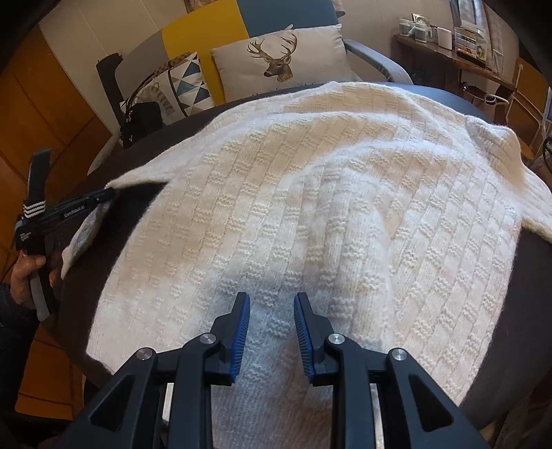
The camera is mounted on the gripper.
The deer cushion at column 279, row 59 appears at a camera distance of 54.9 centimetres.
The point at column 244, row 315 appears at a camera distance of 10.2 centimetres.
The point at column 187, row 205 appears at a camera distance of 18.4 centimetres.
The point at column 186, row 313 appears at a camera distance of 14.8 centimetres.
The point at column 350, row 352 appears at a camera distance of 6.8 centimetres.
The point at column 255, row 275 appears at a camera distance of 15.0 centimetres.
